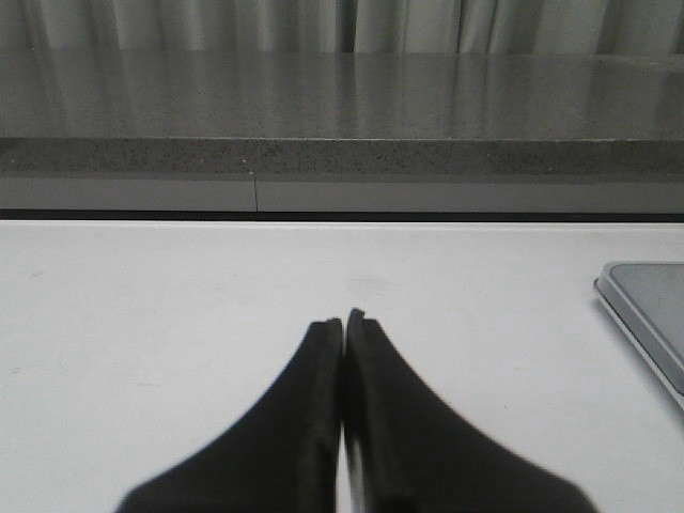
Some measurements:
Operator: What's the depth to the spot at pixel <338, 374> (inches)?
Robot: 4.0 inches
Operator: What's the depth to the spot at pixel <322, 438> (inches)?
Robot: 2.9 inches
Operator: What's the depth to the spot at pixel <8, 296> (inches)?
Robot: 17.9 inches
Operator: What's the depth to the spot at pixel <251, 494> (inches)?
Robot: 2.2 inches
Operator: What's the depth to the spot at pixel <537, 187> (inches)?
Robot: 22.8 inches
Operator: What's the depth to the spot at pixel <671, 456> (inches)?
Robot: 12.1 inches
